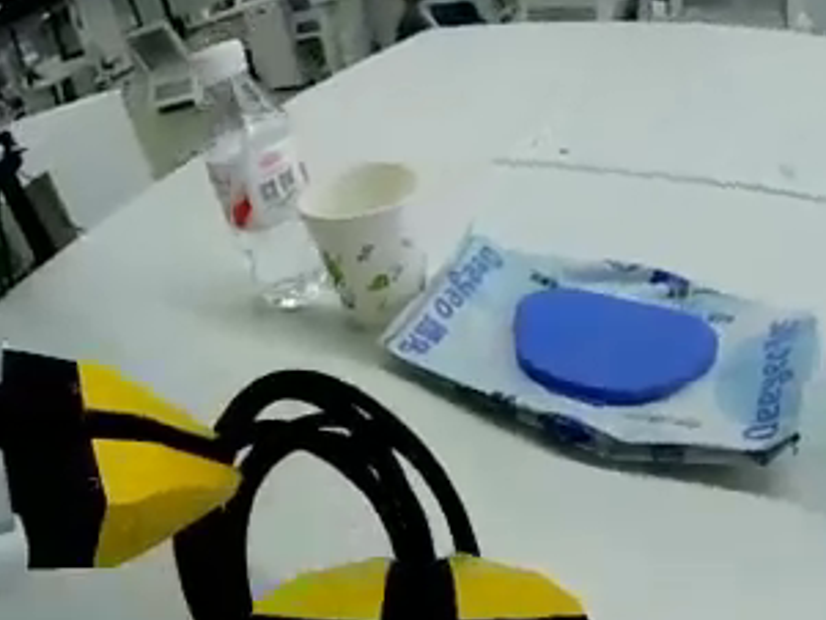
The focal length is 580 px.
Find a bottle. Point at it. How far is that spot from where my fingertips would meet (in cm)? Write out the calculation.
Where the fingertips would meet: pixel (459, 541), depth ≈ 12.8 cm
Bottle: pixel (253, 157), depth ≈ 32.6 cm
Forward = object depth - fingertip depth = 32.6 - 12.8 = 19.8 cm
Right of the fingertips ≈ -10.4 cm
Down from the fingertips ≈ -14.3 cm
Straight-line distance = √(forward² + right² + down²) = √(19.8² + (-10.4)² + (-14.3)²) = 26.5 cm
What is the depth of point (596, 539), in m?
0.21
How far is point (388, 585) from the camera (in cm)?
9.3
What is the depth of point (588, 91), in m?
0.61
